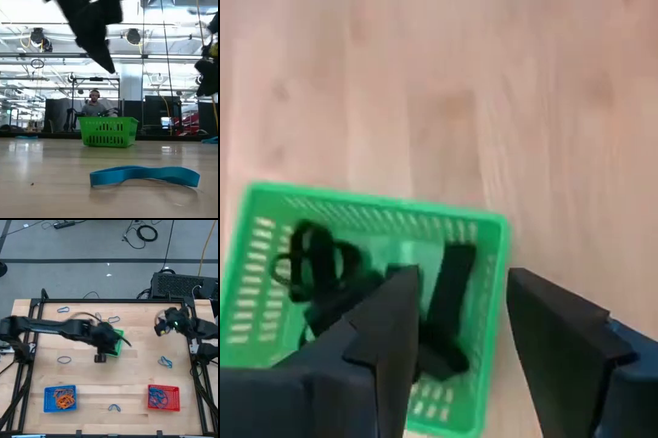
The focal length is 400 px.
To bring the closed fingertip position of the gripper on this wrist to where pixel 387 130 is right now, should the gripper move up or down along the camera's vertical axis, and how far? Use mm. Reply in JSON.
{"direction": "up", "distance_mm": 83}

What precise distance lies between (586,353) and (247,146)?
0.950 feet

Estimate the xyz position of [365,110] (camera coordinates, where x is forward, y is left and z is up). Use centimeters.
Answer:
(28.4, 5.3, 7.8)

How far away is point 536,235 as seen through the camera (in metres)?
0.253

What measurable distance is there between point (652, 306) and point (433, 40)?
0.231 metres

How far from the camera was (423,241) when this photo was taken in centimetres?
25.3

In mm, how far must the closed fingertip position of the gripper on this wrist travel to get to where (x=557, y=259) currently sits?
154

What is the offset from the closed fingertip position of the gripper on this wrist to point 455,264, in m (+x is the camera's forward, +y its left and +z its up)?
(0.123, -0.002, -0.007)

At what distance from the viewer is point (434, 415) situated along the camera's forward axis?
198 millimetres

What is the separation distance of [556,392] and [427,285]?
0.174m

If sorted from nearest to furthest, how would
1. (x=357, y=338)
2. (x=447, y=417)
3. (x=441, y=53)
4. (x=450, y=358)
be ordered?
(x=357, y=338), (x=447, y=417), (x=450, y=358), (x=441, y=53)

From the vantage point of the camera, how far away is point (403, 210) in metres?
0.212

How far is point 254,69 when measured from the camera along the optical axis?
0.302m

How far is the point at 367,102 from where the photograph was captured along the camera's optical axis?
0.935ft

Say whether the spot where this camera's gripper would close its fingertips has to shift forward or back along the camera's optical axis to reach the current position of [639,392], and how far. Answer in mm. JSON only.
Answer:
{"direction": "back", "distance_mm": 57}

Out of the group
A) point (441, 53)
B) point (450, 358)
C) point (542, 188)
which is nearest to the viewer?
point (450, 358)

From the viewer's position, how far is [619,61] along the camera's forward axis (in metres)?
0.269

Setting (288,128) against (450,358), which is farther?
(288,128)

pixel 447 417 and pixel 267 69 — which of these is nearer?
pixel 447 417

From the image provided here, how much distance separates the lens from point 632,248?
0.802ft

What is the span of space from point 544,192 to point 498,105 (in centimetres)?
6.9

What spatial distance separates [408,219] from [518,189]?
0.267ft

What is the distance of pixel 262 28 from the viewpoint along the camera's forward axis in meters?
0.308

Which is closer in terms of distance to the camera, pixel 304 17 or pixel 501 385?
pixel 501 385

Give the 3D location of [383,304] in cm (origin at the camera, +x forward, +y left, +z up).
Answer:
(8.0, 1.1, -1.8)

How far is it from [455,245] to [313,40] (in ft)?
0.646

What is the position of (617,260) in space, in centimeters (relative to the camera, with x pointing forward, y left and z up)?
(24.4, -11.0, -2.6)
